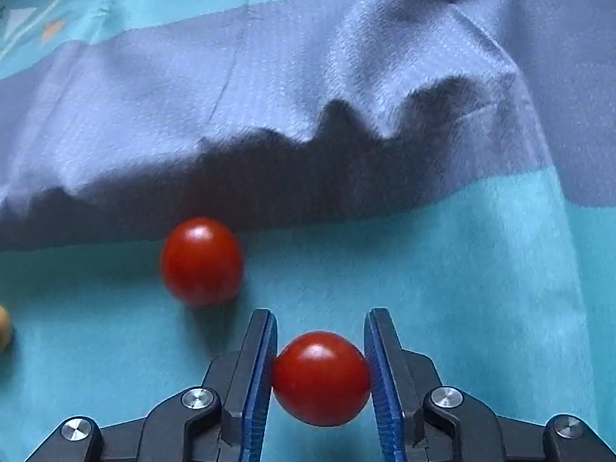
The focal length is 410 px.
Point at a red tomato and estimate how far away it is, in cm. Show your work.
Pixel: (199, 256)
Edges: (196, 218), (205, 304)
Size in the image = sqrt((205 - 196)^2 + (304 - 218)^2) = 86 px
Physical size: about 3.1 cm
Distance = focal length * physical size / size in the image = 410 * 3.1 / 86 = 14.8 cm
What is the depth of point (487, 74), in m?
0.135
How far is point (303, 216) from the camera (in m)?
0.152
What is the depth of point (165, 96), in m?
0.185
